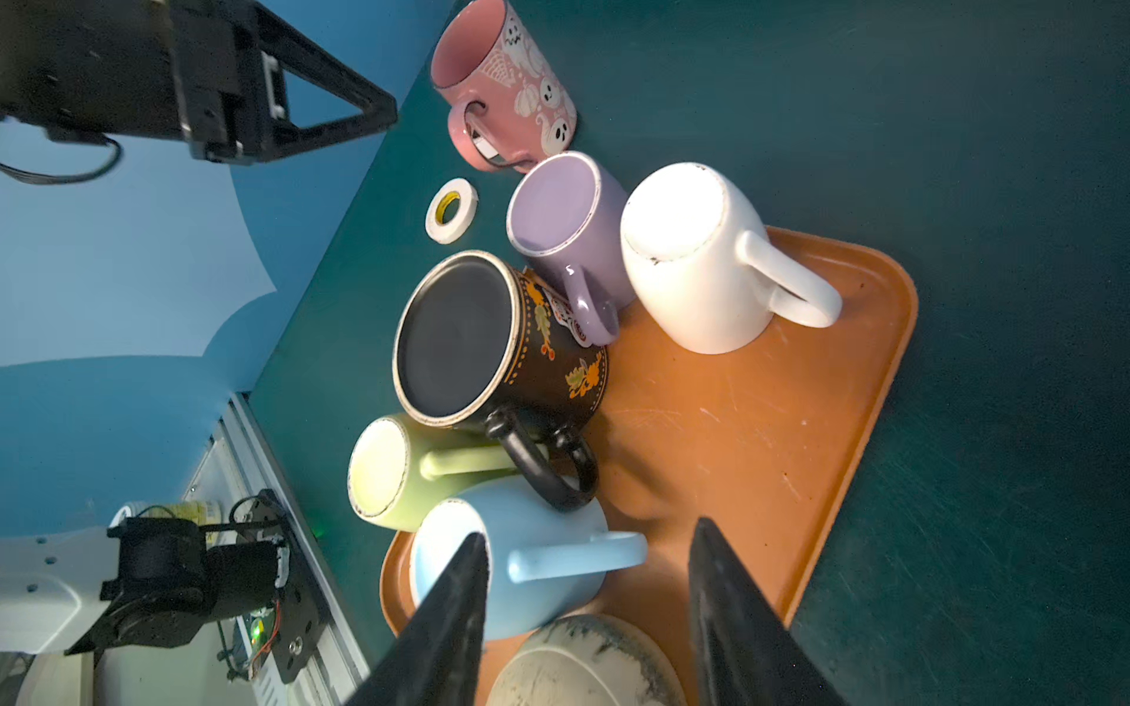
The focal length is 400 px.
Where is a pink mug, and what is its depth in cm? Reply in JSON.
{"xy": [492, 75], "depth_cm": 31.3}
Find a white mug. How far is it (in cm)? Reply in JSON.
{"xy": [712, 277], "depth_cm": 19.2}
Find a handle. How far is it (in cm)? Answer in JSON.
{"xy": [806, 300], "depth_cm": 19.8}
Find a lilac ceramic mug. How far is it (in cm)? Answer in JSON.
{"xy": [567, 202], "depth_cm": 25.9}
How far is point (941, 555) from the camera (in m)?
0.19
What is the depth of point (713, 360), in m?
0.27
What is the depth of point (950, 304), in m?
0.21
